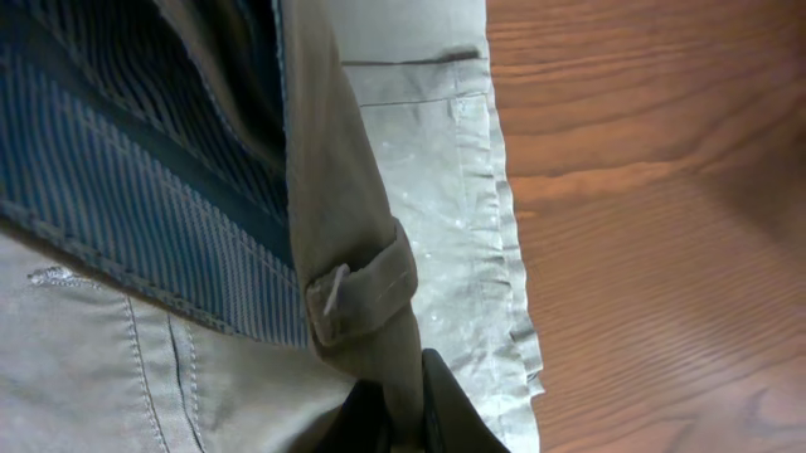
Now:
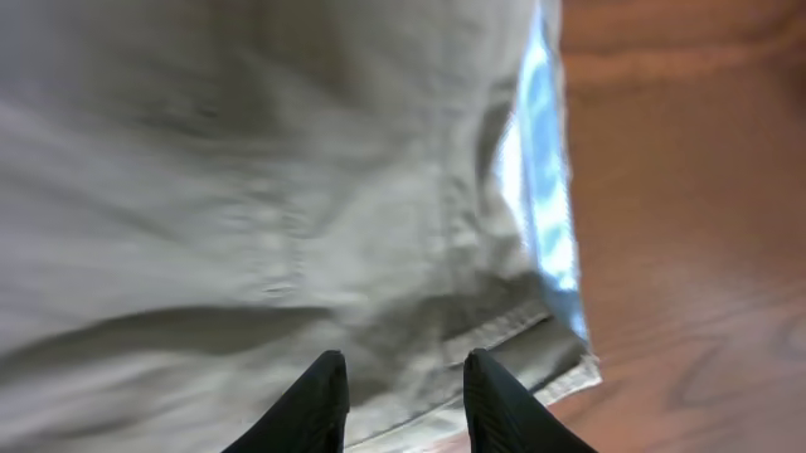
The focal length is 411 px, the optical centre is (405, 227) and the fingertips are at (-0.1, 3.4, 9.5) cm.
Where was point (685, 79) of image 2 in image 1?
[623, 191]
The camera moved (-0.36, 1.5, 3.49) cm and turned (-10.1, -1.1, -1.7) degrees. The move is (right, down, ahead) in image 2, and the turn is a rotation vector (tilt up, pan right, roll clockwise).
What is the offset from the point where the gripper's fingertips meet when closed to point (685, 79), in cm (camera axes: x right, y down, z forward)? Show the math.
Match in image 1: (623, 191)
Lens distortion: small
Without the rotation = (623, 191) rotated by (10.1, 1.1, 1.7) degrees = (642, 122)
Shift in x = 642 - 685 = -43 px
Pixels from centre = 642 - 405 = 237 px
Depth = (focal length * move right - pixels from centre * move ahead) / shift = (411 * (-0.36) - 237 * 3.49) / (-43) = (-147.96 - 827.13) / (-43) = -975.09 / (-43) = 22.7 cm
Right of the camera: about 15.7 cm
Down from the camera: about -8.3 cm
Offset = (right, down, depth) - fingertips = (15.7, -8.3, 22.7) - (-0.1, 3.4, 9.5) = (15.8, -11.7, 13.2) cm
If I closed now, would that point be between the fingertips? no
